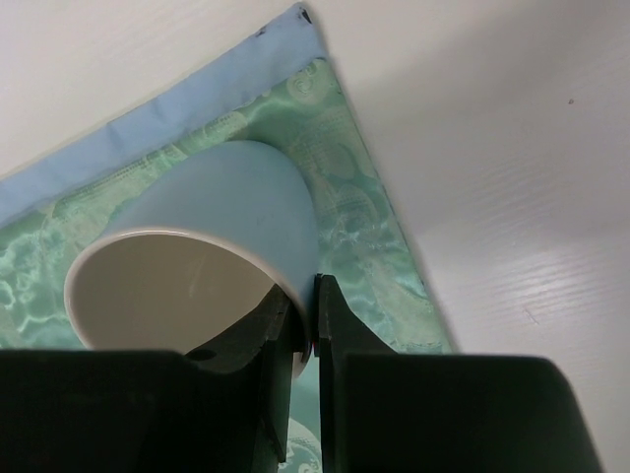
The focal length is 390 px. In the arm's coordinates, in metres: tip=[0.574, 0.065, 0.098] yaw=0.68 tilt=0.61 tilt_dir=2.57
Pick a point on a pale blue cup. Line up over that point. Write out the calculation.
Pale blue cup: pixel (208, 197)
Where the gripper would land: (342, 231)
Gap right in the picture: about -0.028 m
Gap up in the picture: about 0.035 m
Picture right, in the arm's axes = (cos(yaw), sin(yaw)) = (cos(0.68), sin(0.68)) = (0.778, 0.629)
Picture up, in the arm's axes = (-sin(yaw), cos(yaw)) = (-0.629, 0.778)
Move = gap right * picture right + gap up * picture up = -0.028 * (0.778, 0.629) + 0.035 * (-0.629, 0.778) = (-0.044, 0.010) m
New position = tip + move = (0.574, 0.065) + (-0.044, 0.010) = (0.530, 0.075) m
Distance to move = sqrt((-0.044)^2 + 0.010^2) = 0.045 m
Already lined up (within 0.02 m)? 0.045 >= 0.02, so no
